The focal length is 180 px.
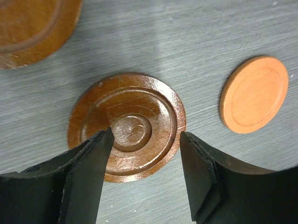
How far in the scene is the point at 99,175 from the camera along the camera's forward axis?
11.8 centimetres

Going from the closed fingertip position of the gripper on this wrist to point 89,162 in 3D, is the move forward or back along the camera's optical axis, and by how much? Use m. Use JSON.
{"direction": "back", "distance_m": 0.053}

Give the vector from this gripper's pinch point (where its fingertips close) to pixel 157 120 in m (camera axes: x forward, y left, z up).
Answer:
(0.022, -0.011, 0.011)

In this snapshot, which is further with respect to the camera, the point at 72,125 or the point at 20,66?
the point at 72,125

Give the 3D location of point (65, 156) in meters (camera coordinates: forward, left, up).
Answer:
(0.090, 0.041, -0.021)

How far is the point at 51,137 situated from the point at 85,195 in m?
0.083

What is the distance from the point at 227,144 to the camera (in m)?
0.226

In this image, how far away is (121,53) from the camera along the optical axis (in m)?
0.146

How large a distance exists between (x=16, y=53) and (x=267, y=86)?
0.234 m

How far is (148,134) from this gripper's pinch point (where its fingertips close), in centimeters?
2.6

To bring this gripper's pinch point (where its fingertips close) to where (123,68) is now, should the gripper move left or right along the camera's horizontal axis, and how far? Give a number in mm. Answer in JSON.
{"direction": "left", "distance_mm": 18}

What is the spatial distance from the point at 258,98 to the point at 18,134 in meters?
0.238

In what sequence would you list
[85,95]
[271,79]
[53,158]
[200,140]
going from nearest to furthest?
[53,158]
[200,140]
[85,95]
[271,79]

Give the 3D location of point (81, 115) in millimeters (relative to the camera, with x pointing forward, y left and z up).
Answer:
(145, 54, -2)

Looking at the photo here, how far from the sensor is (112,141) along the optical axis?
0.158 metres

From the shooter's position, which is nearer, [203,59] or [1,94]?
[1,94]

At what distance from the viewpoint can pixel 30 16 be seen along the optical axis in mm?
112

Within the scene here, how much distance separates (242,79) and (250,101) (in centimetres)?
3.3

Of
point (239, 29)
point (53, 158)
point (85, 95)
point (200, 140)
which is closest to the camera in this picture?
point (53, 158)

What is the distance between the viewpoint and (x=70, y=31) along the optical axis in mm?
120

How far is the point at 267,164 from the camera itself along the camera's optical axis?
0.893ft

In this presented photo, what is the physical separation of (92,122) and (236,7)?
16.1 centimetres

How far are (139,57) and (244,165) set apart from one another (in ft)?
0.369

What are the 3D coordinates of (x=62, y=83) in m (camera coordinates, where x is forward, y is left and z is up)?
(0.141, 0.067, 0.023)

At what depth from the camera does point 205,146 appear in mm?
105

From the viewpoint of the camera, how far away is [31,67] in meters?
0.130

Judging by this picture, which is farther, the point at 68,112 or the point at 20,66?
the point at 68,112
